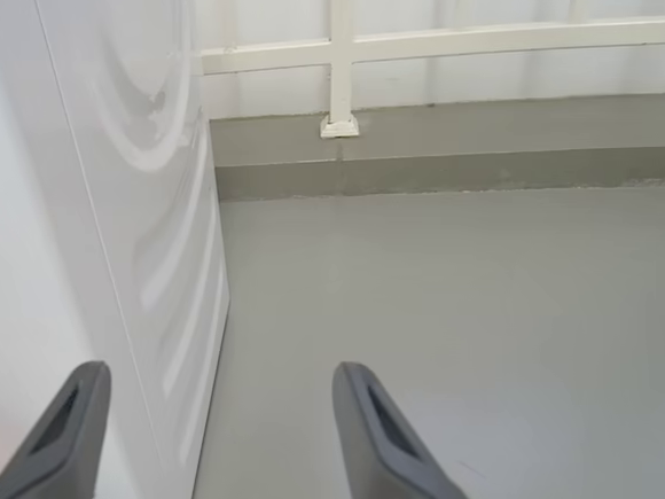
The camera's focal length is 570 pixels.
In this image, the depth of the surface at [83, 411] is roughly 8.3 cm.
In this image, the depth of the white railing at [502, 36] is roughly 115.5 cm.
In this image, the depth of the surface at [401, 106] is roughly 131.4 cm.
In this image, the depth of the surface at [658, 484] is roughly 58.3 cm.
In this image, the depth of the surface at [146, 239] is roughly 40.7 cm.
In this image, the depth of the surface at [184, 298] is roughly 53.0 cm.
